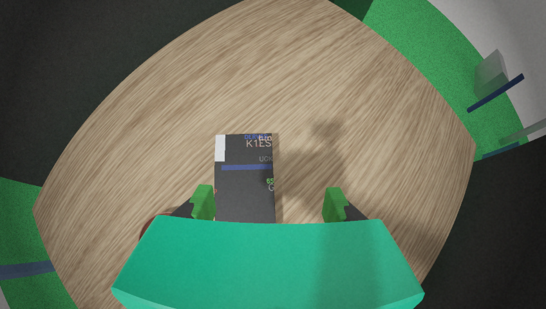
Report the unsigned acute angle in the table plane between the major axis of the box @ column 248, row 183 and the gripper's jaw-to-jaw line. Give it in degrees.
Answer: 86°
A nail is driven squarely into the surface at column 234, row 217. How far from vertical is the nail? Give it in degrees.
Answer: 0°
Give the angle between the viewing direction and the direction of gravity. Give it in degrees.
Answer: 15°
